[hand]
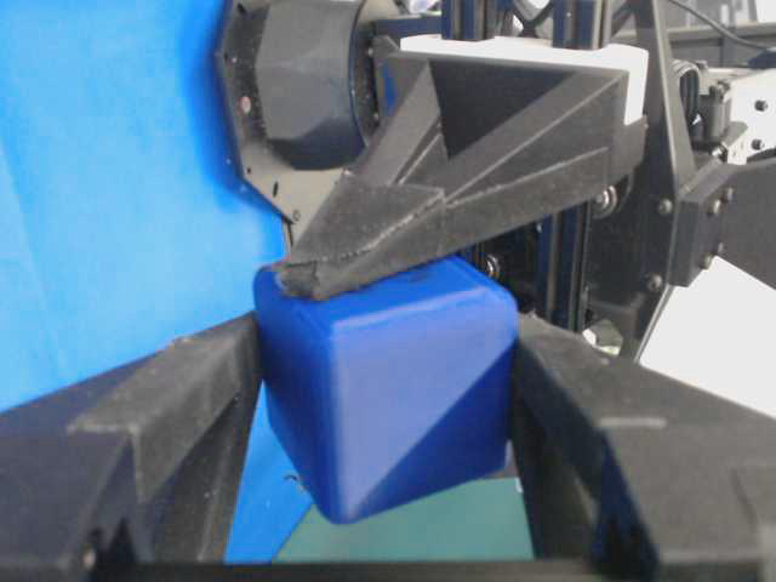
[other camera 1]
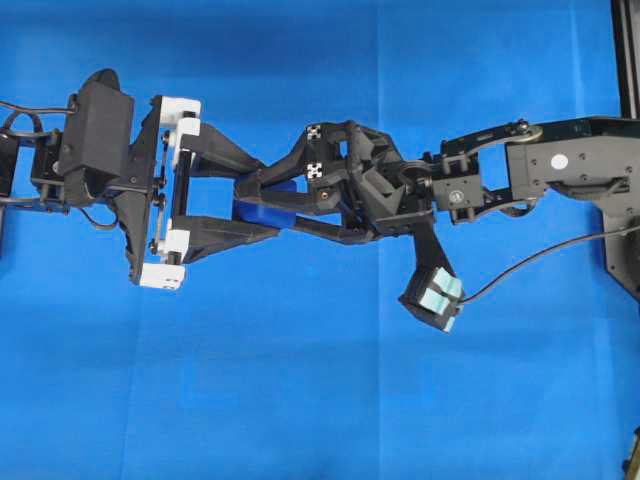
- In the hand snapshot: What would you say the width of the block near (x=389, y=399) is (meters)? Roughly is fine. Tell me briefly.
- To grasp the block near (x=389, y=399), the gripper must open about 0.05 m.
